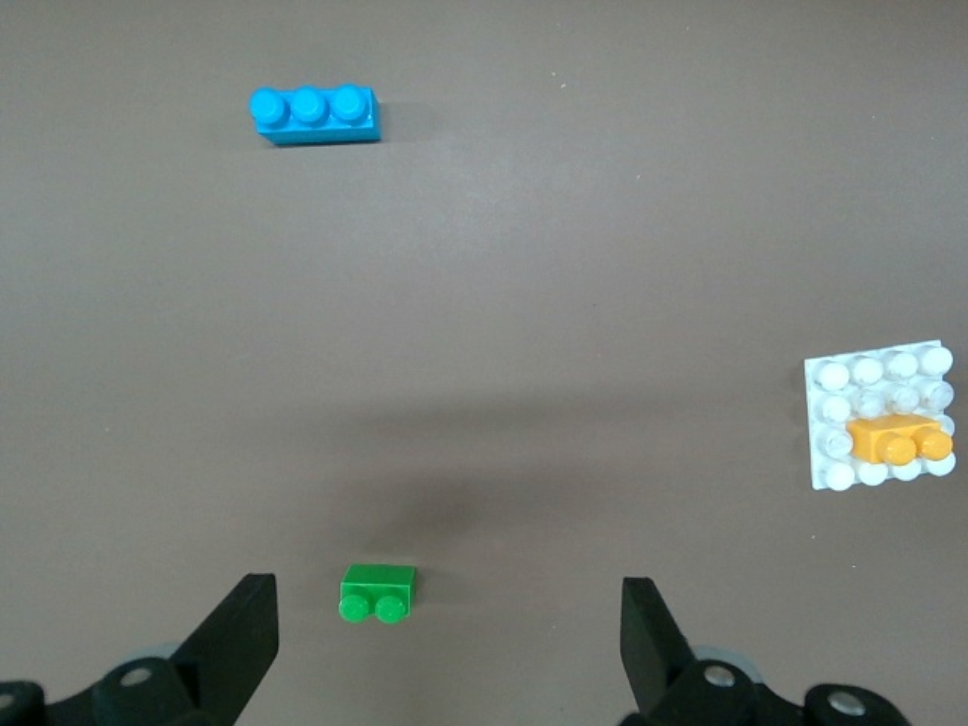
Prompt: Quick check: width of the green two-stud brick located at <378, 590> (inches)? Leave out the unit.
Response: 2.5

